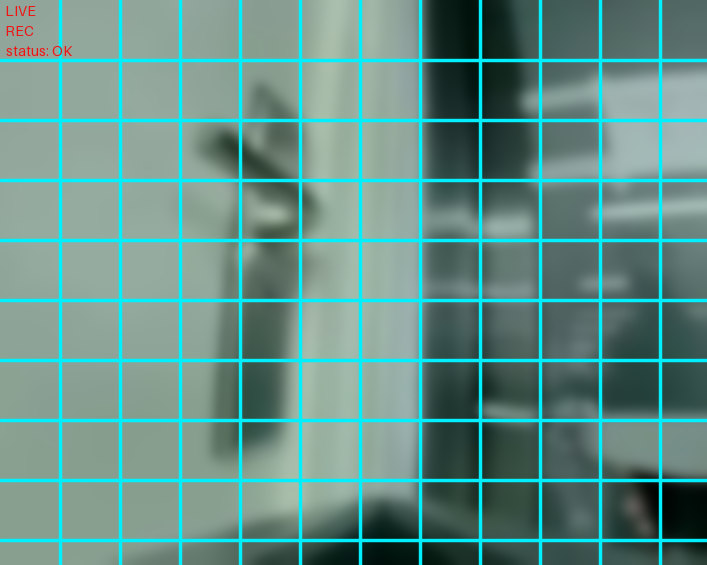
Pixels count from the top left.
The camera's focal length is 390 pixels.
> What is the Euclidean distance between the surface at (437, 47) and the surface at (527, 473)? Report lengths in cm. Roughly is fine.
84
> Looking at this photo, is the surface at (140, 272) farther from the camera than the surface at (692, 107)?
no
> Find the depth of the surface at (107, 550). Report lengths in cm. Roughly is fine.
19
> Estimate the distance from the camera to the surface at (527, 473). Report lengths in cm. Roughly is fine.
59
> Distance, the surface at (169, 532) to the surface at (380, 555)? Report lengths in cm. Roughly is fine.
22
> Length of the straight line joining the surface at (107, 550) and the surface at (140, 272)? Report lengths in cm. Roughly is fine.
18
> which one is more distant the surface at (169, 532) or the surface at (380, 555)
surface at (169, 532)
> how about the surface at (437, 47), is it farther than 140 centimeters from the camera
no
